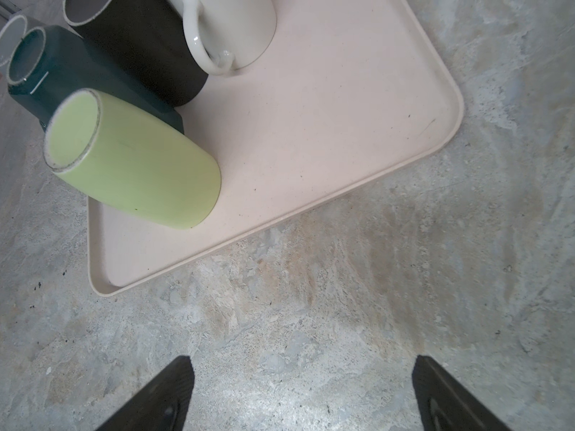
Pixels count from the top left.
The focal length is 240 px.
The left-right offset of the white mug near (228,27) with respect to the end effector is 6.3 cm to the left.
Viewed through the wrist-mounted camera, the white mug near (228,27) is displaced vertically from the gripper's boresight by 14.6 cm up.
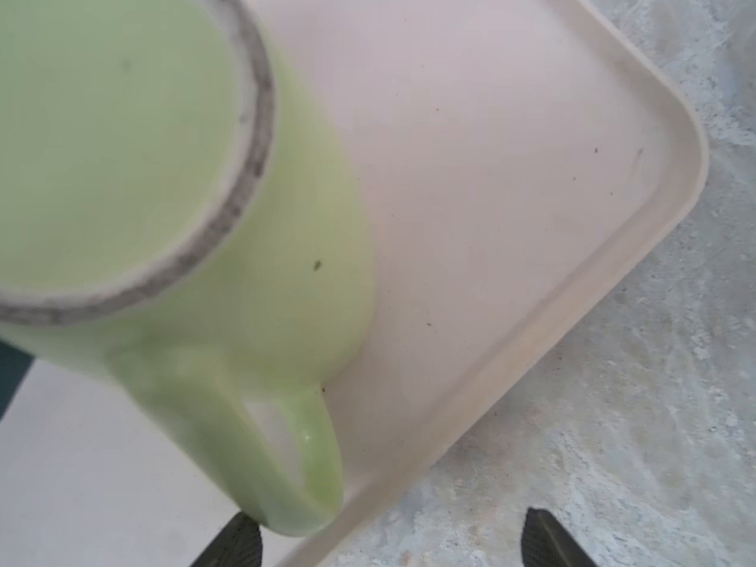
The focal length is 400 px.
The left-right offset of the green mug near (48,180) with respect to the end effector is 4.7 cm to the left.
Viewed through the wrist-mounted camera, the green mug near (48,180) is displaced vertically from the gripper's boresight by 7.7 cm up.
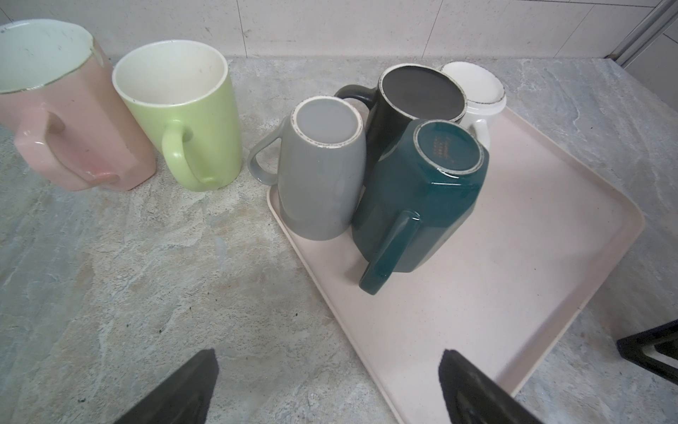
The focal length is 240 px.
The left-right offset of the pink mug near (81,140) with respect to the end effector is 18.7 cm to the left.
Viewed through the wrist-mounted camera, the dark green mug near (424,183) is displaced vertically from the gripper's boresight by 4.4 cm up.
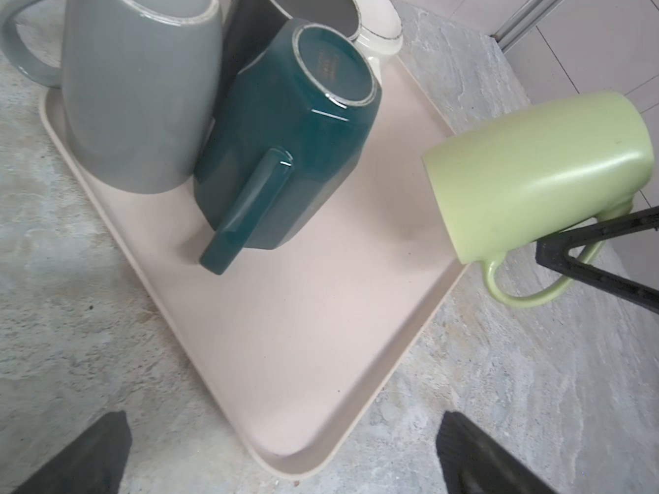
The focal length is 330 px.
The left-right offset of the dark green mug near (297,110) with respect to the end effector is 0.8 cm to the right.
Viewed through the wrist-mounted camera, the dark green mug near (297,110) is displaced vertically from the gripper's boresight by 7.0 cm up.
